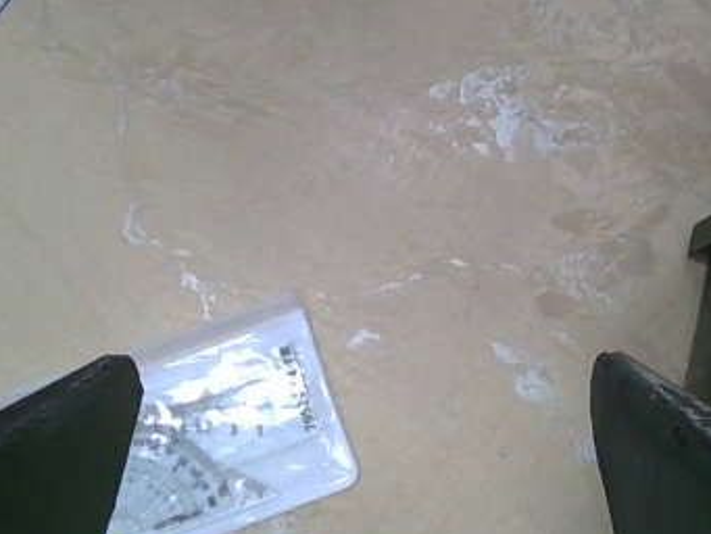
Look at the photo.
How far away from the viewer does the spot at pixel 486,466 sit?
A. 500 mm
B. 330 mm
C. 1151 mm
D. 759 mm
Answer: B. 330 mm
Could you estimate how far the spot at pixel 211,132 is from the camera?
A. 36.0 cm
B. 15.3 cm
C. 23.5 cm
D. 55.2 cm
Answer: A. 36.0 cm
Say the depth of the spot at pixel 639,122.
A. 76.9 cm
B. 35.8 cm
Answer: B. 35.8 cm
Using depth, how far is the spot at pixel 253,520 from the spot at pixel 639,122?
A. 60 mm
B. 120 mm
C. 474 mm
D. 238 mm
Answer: D. 238 mm
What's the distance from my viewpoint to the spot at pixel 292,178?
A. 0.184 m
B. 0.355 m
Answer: B. 0.355 m
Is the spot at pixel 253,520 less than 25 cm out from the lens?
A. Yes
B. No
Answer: B. No
